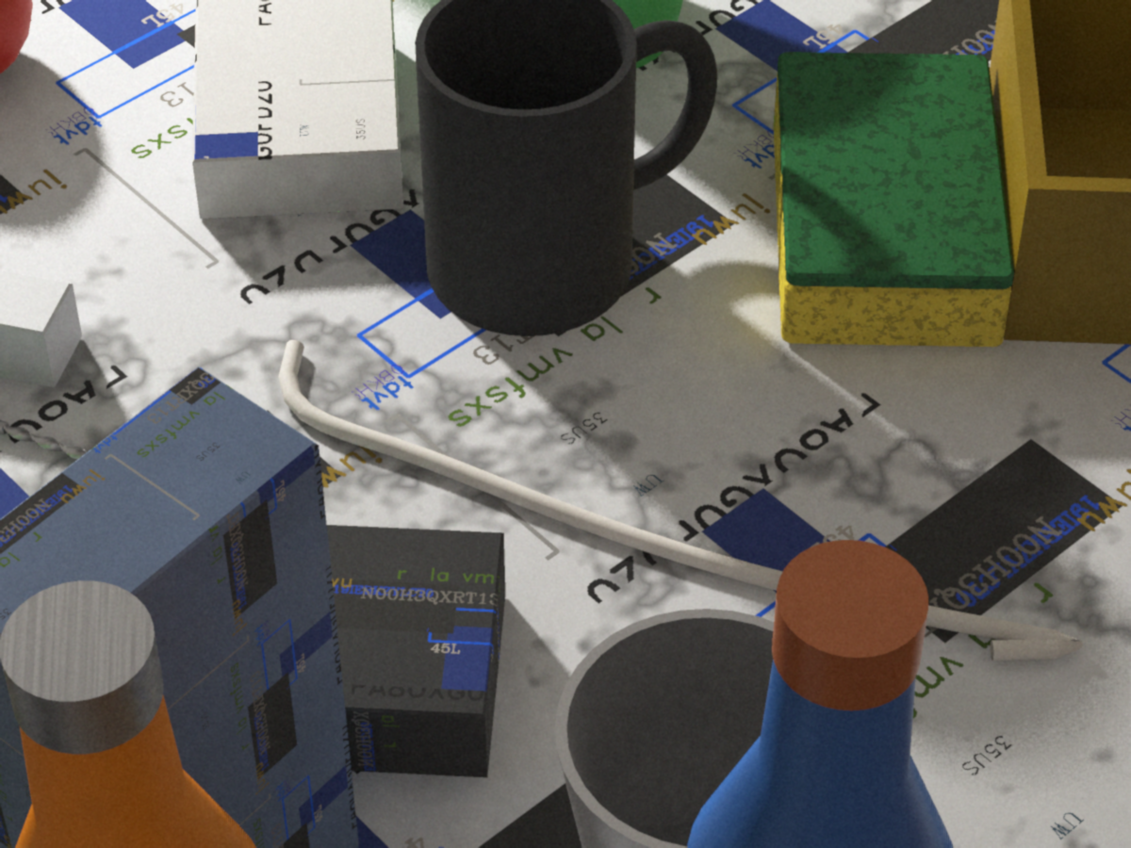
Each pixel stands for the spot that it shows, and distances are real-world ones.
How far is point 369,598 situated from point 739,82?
0.964 ft

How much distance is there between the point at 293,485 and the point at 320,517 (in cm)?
2.0

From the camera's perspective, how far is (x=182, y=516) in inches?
25.30

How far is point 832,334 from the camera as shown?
912 millimetres

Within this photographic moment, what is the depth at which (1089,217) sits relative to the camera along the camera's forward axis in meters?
0.877

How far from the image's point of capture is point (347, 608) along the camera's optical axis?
0.803m

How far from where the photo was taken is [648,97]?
100.3 centimetres

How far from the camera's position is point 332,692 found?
2.378 feet

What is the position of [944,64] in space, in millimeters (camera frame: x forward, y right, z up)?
(963, 132, 125)

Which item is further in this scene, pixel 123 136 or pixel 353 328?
pixel 123 136

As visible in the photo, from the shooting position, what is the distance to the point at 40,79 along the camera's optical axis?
1.011 metres

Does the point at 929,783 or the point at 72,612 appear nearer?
the point at 72,612

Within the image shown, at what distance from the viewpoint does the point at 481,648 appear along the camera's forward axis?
2.601 feet

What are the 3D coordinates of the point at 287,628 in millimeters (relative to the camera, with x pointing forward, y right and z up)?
(690, -69, -51)

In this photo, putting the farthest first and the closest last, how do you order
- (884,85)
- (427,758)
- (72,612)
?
(884,85) → (427,758) → (72,612)

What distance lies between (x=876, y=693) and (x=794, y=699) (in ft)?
0.059

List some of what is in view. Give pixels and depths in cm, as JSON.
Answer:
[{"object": "box", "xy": [295, 107], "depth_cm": 95.8}, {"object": "mug", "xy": [545, 171], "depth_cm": 86.8}]

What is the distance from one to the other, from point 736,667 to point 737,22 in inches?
14.16
